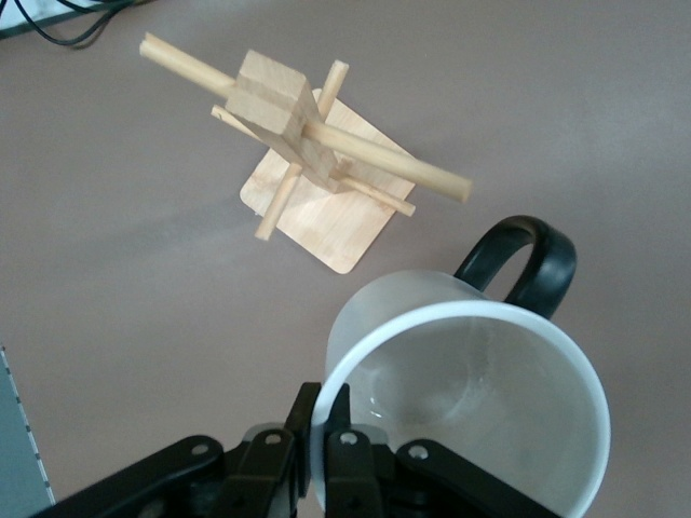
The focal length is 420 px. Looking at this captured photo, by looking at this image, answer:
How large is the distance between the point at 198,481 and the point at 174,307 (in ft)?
1.481

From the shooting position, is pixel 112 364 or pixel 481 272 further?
pixel 112 364

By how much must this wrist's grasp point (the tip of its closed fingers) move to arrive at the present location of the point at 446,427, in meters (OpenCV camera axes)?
(0.061, 0.023, 0.052)

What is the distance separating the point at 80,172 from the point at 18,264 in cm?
14.4

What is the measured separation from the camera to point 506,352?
190mm

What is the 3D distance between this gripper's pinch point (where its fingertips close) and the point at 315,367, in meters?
0.362

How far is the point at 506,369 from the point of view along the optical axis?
193 millimetres

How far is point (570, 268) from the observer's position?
0.134 m

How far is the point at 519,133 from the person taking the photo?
0.487 m

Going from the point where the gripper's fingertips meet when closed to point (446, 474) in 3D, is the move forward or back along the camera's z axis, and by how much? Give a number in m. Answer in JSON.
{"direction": "back", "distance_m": 0.064}

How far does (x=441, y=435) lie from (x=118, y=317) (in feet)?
1.501

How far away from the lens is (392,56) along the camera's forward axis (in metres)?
0.485

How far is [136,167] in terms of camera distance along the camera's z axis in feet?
1.664

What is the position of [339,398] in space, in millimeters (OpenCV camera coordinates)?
(-3, 47, 145)

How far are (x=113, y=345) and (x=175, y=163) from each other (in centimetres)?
24.3

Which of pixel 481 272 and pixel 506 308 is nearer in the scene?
pixel 506 308

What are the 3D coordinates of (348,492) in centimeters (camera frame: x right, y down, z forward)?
(0.0, 4.9, 8.8)

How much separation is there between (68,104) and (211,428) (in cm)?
43.8

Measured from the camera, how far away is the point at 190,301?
0.518 m

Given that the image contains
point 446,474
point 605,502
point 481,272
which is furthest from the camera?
point 605,502

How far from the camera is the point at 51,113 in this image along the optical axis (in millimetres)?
506

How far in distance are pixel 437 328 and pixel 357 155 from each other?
9.6 cm

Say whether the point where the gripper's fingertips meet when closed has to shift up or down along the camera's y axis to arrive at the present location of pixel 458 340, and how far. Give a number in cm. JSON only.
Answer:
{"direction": "up", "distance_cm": 2.3}

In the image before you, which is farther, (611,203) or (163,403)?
(163,403)

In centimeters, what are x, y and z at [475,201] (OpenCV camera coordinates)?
(15.0, -7.4, 49.6)

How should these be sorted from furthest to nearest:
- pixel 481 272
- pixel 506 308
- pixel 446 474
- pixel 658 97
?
pixel 658 97 > pixel 481 272 > pixel 506 308 > pixel 446 474

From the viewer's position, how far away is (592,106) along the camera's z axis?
0.482 meters
